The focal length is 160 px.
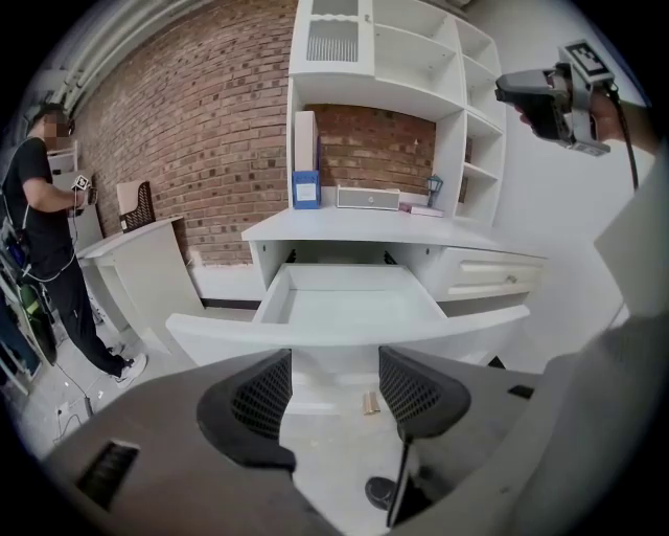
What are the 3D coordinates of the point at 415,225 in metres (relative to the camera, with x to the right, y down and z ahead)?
(0.194, -0.100, 0.351)

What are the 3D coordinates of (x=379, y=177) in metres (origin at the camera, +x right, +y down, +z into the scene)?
(0.250, -0.502, 0.796)

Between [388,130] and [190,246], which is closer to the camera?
[388,130]

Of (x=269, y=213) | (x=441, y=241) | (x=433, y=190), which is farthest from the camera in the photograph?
(x=269, y=213)

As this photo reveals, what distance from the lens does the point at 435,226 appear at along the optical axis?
1.182ft

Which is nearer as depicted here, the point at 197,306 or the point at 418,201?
the point at 418,201

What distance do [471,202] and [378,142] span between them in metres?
0.628

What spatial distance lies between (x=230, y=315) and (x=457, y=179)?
1.637 m

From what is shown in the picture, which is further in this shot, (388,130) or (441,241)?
(388,130)

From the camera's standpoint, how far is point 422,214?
1.836ft

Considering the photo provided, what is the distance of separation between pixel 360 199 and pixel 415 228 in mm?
309

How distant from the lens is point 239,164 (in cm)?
71.4

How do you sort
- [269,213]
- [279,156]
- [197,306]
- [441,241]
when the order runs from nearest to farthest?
[441,241] → [279,156] → [269,213] → [197,306]

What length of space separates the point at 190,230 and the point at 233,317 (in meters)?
0.710

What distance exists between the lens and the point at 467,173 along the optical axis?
606 millimetres

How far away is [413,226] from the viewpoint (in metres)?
0.336

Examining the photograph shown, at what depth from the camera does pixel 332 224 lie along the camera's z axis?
0.308 m

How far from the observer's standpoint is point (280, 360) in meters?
0.082

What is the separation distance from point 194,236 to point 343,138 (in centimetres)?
113.4

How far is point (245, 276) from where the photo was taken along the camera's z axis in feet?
3.385

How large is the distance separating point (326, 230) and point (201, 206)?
3.438 feet

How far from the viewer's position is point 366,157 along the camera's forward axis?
744 millimetres

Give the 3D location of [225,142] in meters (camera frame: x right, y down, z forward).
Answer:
(-0.618, -0.699, 0.641)
